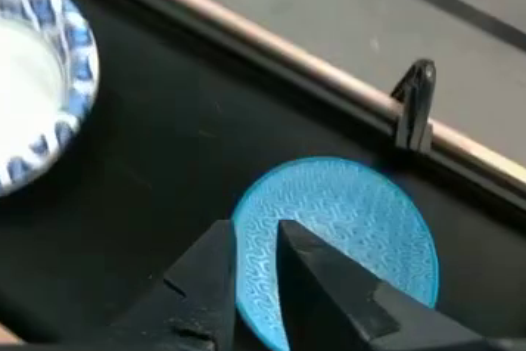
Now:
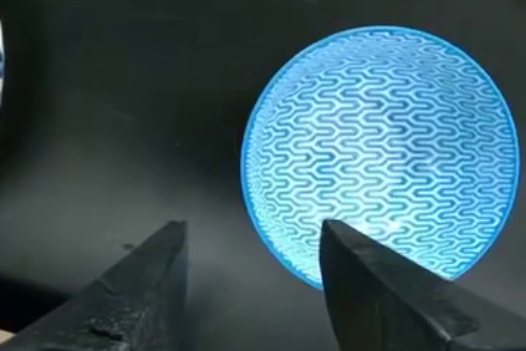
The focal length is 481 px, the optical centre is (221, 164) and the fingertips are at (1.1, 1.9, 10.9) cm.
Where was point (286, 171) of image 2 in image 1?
[259, 263]
